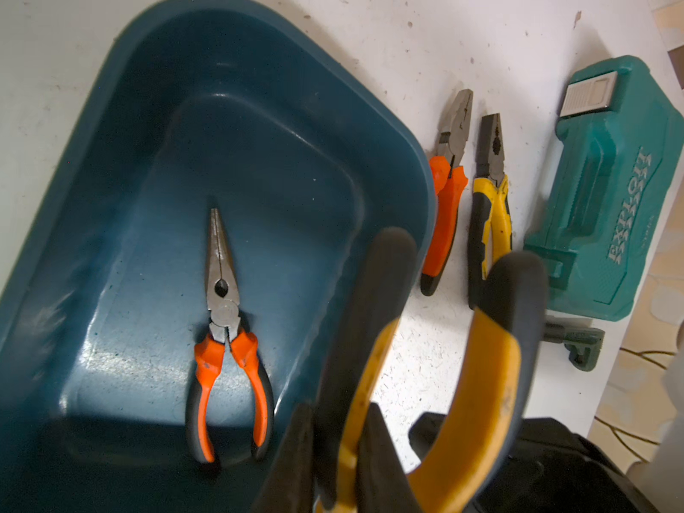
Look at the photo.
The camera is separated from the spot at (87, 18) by 13.4 centimeters.
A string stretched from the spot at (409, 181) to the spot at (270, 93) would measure 9.6 centimeters.
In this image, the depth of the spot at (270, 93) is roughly 16.6 centimeters.
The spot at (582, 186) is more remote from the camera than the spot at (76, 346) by 15.2 centimeters.
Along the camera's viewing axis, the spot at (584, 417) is 50.9 centimeters out.
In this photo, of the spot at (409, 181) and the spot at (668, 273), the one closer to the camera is the spot at (409, 181).
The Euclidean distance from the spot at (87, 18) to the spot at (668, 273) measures 85.1 centimeters.
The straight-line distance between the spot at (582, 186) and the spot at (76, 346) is 44.2 centimeters.
